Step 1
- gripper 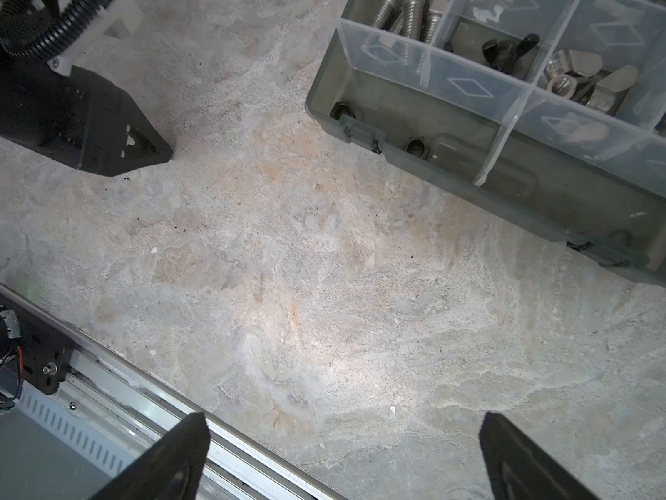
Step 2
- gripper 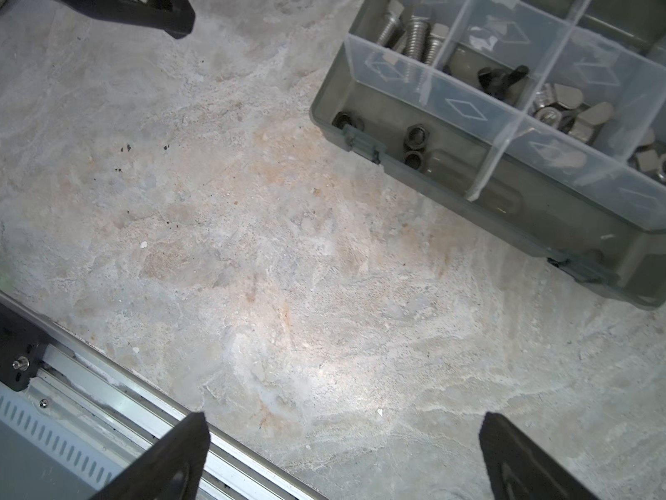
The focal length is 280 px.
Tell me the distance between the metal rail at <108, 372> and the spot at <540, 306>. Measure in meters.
0.460
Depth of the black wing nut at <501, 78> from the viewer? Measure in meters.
0.251
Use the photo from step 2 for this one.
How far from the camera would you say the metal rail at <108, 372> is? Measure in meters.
0.321
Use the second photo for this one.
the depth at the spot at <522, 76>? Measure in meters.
0.243
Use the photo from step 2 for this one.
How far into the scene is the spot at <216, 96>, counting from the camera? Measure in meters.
0.313
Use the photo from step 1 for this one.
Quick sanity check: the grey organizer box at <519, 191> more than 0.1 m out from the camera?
Yes.
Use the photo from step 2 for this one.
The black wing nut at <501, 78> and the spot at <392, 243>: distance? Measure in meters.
0.165
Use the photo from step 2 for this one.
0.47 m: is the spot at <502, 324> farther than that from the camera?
No.
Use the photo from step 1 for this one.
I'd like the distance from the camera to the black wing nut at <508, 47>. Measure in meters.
0.232
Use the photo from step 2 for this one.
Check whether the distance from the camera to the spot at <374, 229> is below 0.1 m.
No.
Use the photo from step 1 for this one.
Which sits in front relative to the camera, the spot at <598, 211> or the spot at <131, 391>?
spot at <598, 211>
